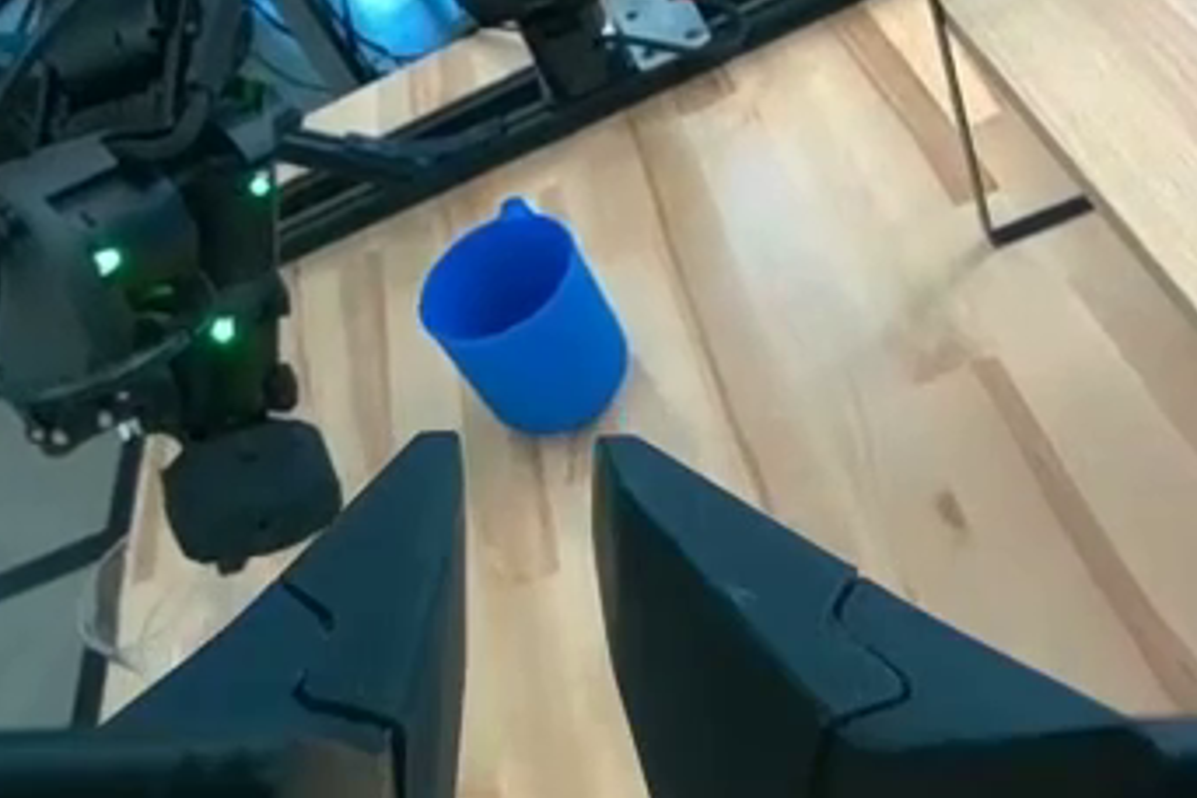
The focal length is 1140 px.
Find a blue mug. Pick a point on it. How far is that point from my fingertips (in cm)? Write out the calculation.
Where the fingertips would meet: pixel (560, 483), depth ≈ 10.9 cm
Blue mug: pixel (516, 337), depth ≈ 53.5 cm
Ahead = object depth - fingertip depth = 53.5 - 10.9 = 42.6 cm
Right of the fingertips ≈ 2.1 cm
Down from the fingertips ≈ 0.4 cm
Distance = √(ahead² + right² + down²) = √(42.6² + 2.1² + 0.4²) = 42.7 cm
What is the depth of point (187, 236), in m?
0.409
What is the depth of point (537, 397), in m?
0.567
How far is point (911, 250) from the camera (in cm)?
57.2
